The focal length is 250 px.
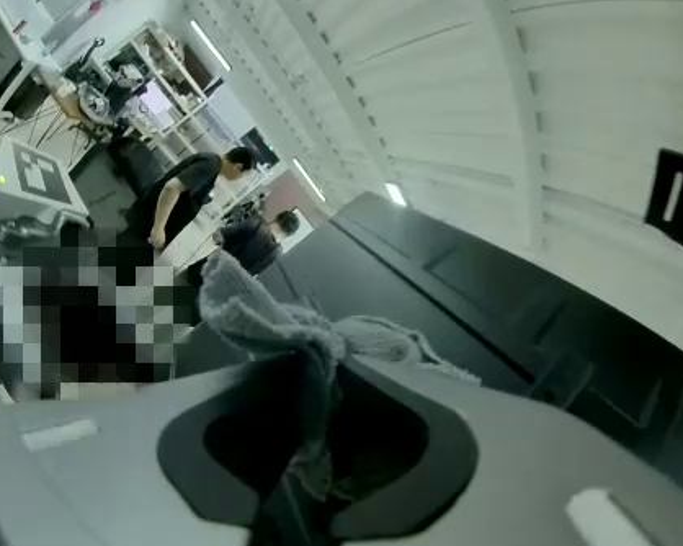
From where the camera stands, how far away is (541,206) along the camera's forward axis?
1.420m

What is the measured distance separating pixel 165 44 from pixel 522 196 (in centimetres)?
574.5

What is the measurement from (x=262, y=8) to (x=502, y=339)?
368.7cm

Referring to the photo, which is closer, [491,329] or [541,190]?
[491,329]

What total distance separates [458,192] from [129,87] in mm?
4088

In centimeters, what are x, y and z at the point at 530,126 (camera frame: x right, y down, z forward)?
(105.2, -74.9, 102.0)

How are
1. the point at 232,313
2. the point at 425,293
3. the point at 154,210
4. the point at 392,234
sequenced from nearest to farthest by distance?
the point at 232,313
the point at 425,293
the point at 392,234
the point at 154,210

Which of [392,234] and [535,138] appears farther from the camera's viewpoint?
[535,138]

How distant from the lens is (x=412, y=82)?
58.77 inches

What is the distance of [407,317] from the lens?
29.1 cm

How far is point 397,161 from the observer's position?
8.457 feet

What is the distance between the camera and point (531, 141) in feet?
3.540

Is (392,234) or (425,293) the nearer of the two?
(425,293)

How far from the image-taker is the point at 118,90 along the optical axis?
6.023 feet

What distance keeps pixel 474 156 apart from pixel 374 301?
72.92 inches

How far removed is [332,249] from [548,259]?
2.155 meters

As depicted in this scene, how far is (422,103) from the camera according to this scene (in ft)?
5.297

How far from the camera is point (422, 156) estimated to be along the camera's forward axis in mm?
2155

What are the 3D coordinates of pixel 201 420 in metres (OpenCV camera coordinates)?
(-0.038, 0.043, 0.060)

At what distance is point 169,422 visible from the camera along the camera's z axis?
0.164ft

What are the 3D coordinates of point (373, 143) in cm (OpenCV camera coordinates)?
(37.6, -144.7, 252.0)

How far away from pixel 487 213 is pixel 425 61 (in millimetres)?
1358

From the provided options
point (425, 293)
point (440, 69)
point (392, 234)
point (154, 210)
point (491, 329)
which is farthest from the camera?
point (440, 69)
